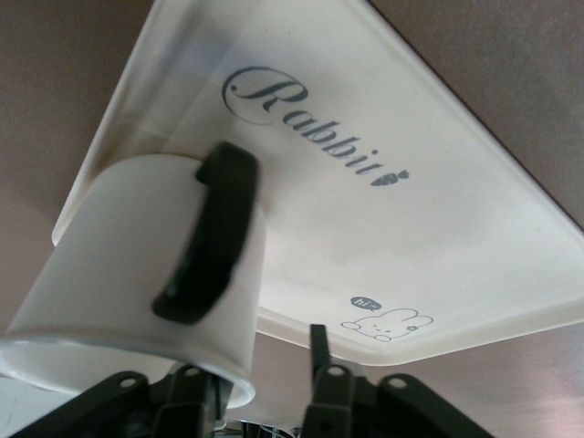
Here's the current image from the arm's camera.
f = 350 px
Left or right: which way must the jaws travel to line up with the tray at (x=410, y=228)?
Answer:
right
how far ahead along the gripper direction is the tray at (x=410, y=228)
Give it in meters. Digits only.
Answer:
0.030
